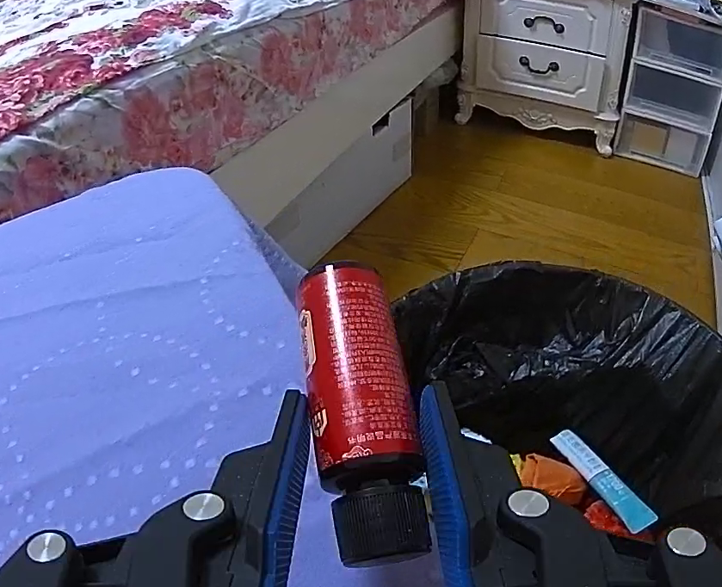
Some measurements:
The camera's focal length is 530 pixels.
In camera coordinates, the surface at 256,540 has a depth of 7 cm.
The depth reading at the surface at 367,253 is 124 cm.
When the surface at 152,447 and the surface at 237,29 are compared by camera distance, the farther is the surface at 237,29.
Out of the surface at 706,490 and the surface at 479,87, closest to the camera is the surface at 706,490.
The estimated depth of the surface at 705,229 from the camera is 127 cm.
